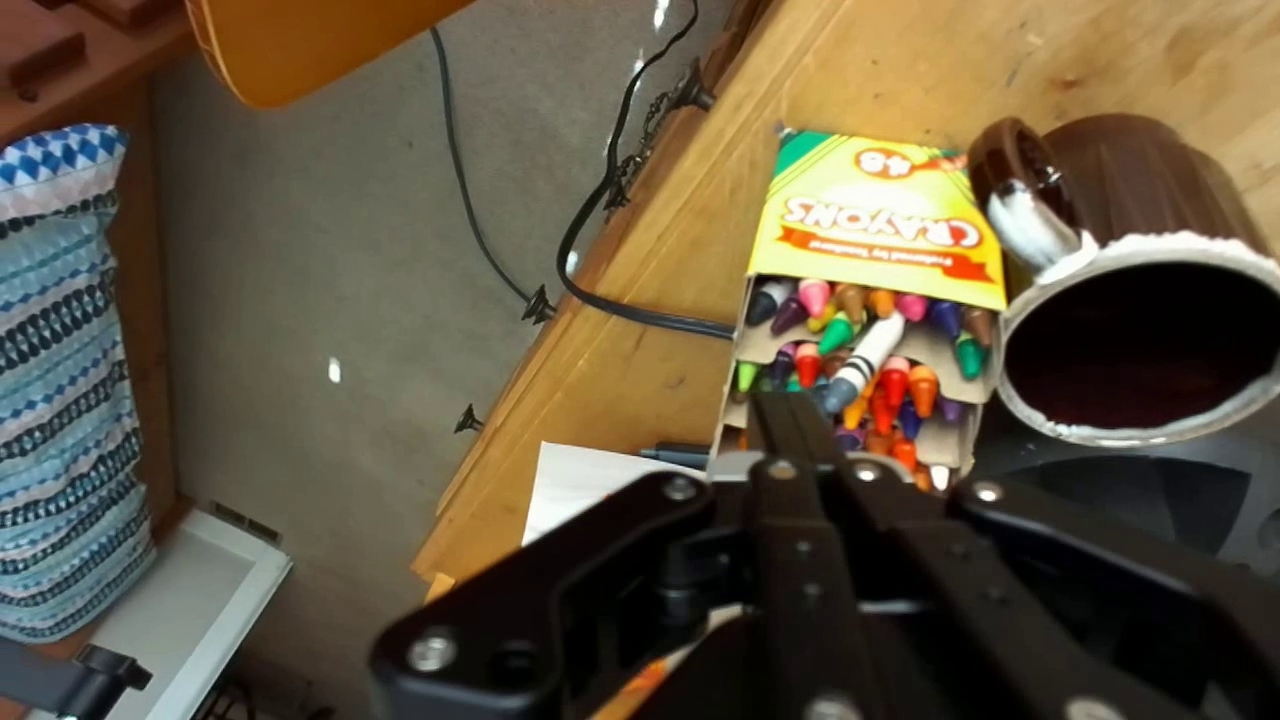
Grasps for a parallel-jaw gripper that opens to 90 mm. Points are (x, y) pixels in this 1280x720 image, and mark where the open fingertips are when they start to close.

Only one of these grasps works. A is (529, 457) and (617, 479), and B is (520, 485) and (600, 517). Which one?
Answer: A

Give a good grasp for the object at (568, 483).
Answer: [[529, 448], [617, 484]]

